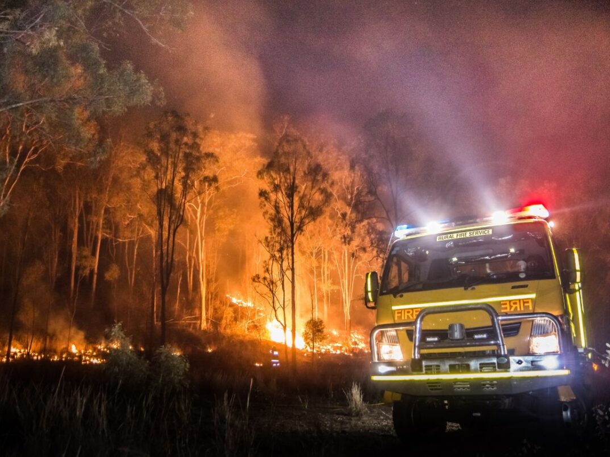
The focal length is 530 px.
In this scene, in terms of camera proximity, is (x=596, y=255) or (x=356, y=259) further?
(x=356, y=259)

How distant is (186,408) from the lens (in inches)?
276

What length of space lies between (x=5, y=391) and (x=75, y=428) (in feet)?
4.40

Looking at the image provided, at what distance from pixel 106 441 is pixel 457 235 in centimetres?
475

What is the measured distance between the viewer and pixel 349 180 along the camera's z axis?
32666 millimetres

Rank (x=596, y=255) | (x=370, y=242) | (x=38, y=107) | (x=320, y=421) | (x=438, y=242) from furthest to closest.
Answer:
(x=596, y=255) > (x=370, y=242) > (x=38, y=107) > (x=320, y=421) > (x=438, y=242)

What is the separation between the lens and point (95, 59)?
1333 centimetres

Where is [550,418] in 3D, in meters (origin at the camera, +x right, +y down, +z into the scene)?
(2.40, 1.86, 5.18)

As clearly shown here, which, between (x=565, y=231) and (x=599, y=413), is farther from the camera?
(x=565, y=231)

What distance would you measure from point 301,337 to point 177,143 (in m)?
22.7

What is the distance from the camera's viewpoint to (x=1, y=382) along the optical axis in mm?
6852

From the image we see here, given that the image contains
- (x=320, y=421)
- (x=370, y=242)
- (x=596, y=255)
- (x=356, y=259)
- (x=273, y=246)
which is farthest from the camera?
(x=356, y=259)

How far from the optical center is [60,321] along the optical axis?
35.6 meters

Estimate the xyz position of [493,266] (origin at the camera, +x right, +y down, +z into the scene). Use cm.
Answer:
(254, 51, 711)

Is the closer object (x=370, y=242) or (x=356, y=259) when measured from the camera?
(x=370, y=242)

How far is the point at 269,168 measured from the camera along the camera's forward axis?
1984 cm

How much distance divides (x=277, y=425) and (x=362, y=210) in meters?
21.1

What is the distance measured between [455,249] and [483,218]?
587mm

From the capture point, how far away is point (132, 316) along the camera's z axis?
39.1m

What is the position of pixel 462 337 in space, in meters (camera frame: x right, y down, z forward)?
(1.65, 1.15, 5.53)

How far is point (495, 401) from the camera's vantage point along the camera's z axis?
546 centimetres

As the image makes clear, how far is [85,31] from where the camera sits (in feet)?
43.0

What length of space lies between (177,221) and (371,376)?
62.0 feet
